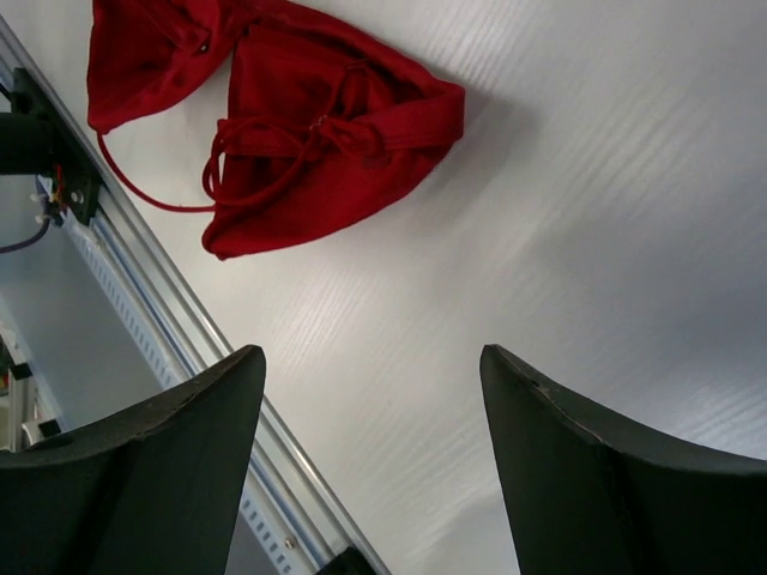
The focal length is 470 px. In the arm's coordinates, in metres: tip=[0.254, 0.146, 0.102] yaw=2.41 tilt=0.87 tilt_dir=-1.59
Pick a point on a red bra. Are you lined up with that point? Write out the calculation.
Red bra: at (337, 126)
Where the gripper would land if it went straight down: (494, 296)
Gap right in the picture ≈ -0.072 m
Gap up in the picture ≈ 0.077 m
Picture right, in the arm's axes = (cos(yaw), sin(yaw)) = (cos(2.41), sin(2.41)) = (-0.744, 0.668)
Picture up, in the arm's axes = (-sin(yaw), cos(yaw)) = (-0.668, -0.744)
Move = gap right × picture right + gap up × picture up = -0.072 × (-0.744, 0.668) + 0.077 × (-0.668, -0.744) = (0.002, -0.105) m
New position = tip + move = (0.254, 0.146) + (0.002, -0.105) = (0.256, 0.041) m
Length of the move = √(0.002² + (-0.105)²) = 0.105 m
Lined up (within 0.02 m)? 0.105 ≥ 0.02, so no
